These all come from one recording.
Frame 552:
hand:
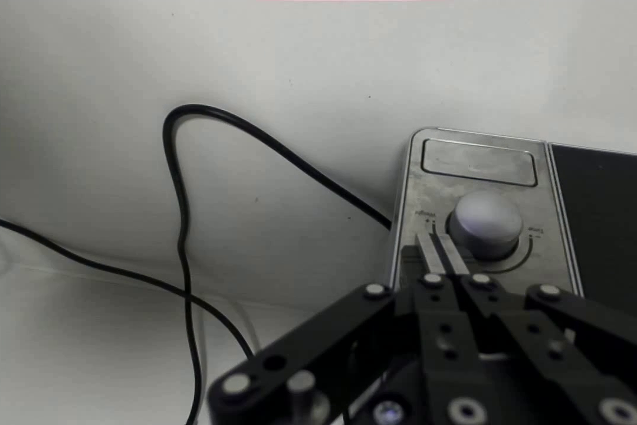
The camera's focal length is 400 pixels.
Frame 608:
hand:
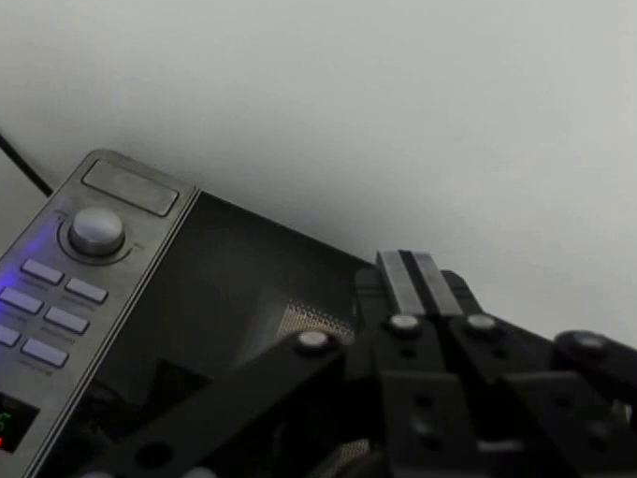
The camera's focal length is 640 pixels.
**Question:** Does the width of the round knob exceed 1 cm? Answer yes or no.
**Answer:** Yes.

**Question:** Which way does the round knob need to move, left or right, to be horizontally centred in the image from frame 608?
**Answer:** Right.

